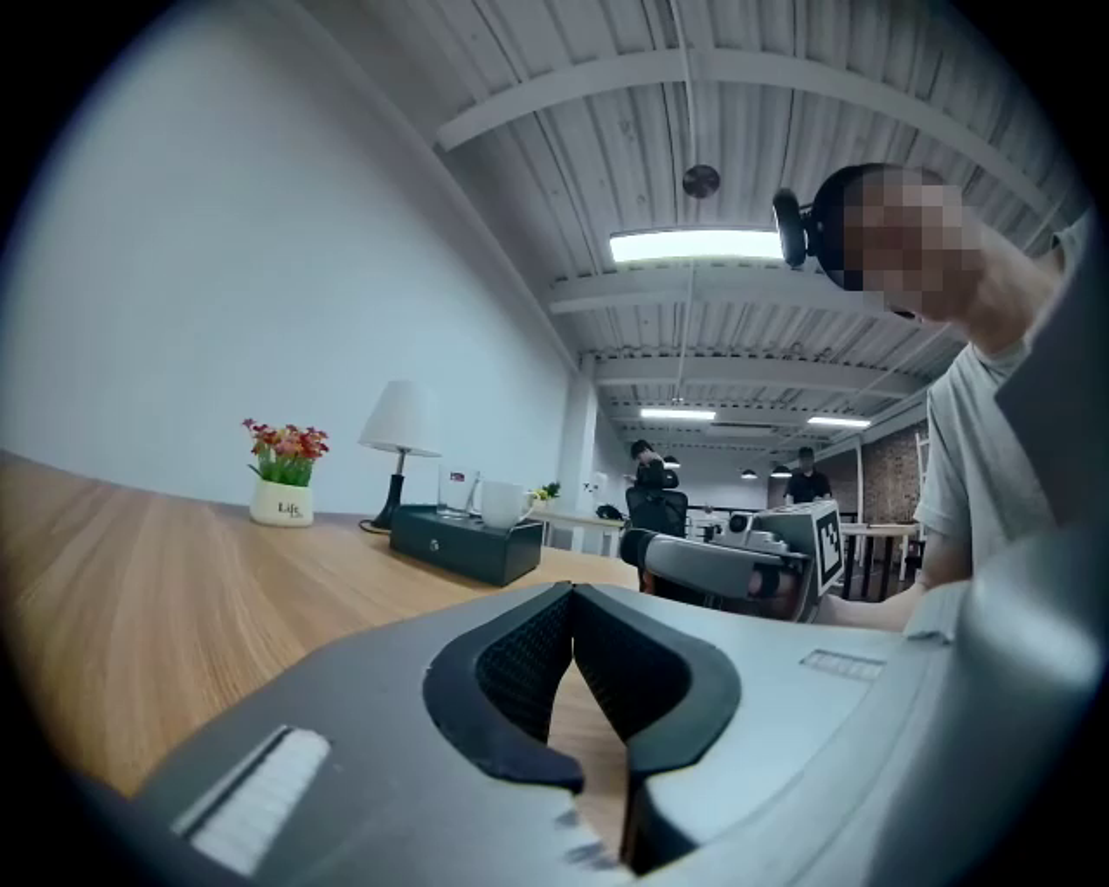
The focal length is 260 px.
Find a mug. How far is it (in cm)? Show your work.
Location: (503, 503)
Edge pixels: (480, 505), (527, 505)
Apparent size = 527 − 480 = 47 px
Actual size ≈ 8.2 cm
Depth = focal length × actual size / apparent size = 260 × 8.2 / 47 = 45.4 cm
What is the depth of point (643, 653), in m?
0.06
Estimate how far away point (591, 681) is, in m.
0.08
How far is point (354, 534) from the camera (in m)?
0.43
